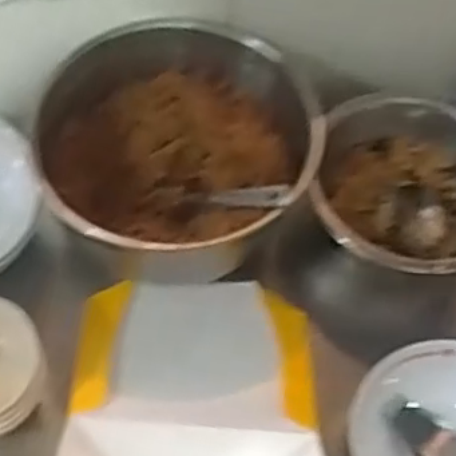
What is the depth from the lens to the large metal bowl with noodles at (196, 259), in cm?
60.9
